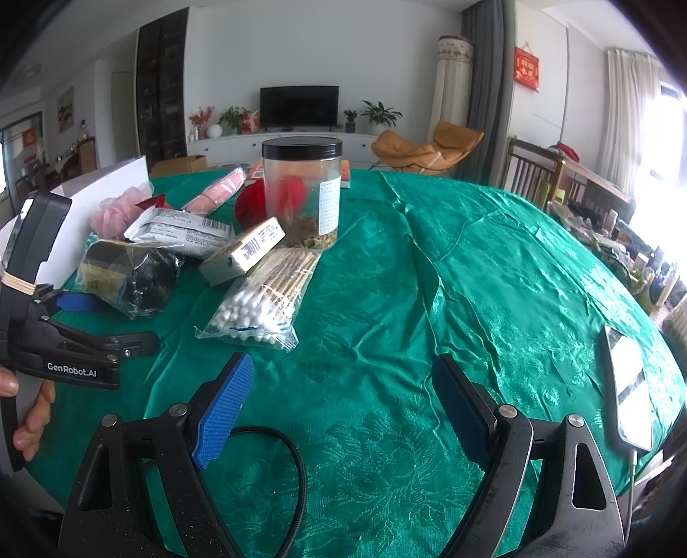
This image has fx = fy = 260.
<question>Does the camera see pixel <398, 123> from a shorter distance than pixel <456, 321>? Write 1 for yes and 0 for no.</question>
<answer>0</answer>
<question>Distance of pixel <406, 430> from camera < 20 cm? Write 1 for yes and 0 for no.</question>
<answer>1</answer>
<question>How far away from the viewer does pixel <237, 94> sit? Measure in centimetres. Digits only.</question>
<answer>227.2</answer>
<question>Between pixel <237, 94> and pixel <406, 430>, how far is it? Measure in centimetres. Digits only.</question>
<answer>331.0</answer>
<question>Find out if pixel <290, 167> is farther than 47 cm from the camera
Write 1 for yes and 0 for no.</question>
<answer>0</answer>
<question>If you stretched a string from pixel <290, 167> straight to pixel <397, 220>, how long would it be? Measure in centimetres. Digits only.</question>
<answer>18.9</answer>
<question>Depth to pixel <397, 220>, please. Measure in centimetres. Digits only.</question>
<answer>37.0</answer>
<question>Camera distance of pixel <321, 101>? Measure in centimetres. Digits only.</question>
<answer>238.4</answer>
